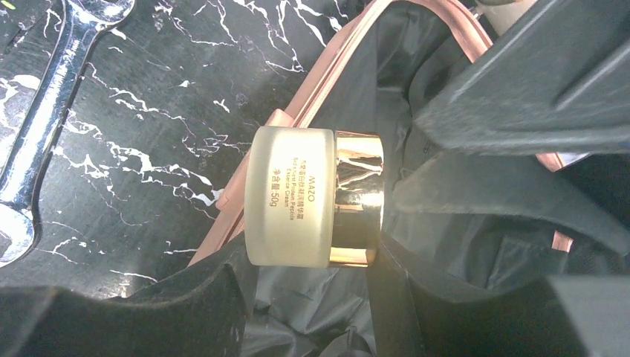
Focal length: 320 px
How far should the jaws open to grab the jar? 0.045 m
